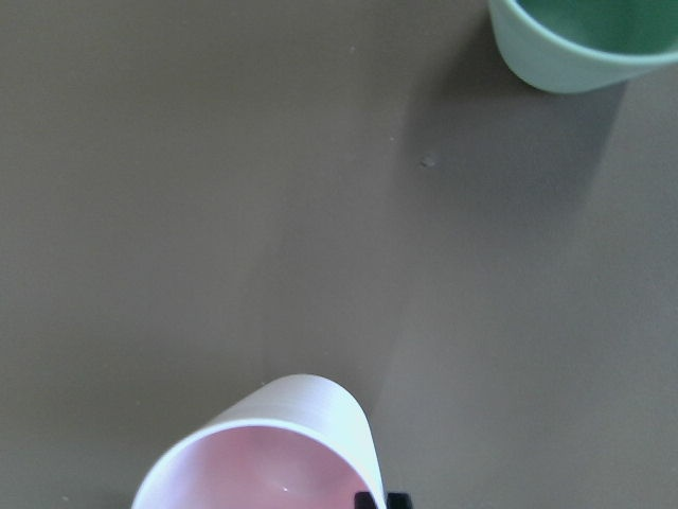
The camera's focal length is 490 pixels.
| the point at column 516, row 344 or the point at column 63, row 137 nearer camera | The point at column 516, row 344 |
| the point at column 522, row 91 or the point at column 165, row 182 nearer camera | The point at column 522, row 91 |
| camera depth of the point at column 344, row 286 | 8.8 inches |
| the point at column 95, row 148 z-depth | 9.6 inches |
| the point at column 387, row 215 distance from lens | 8.5 inches |
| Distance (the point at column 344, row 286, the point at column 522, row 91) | 4.4 inches |
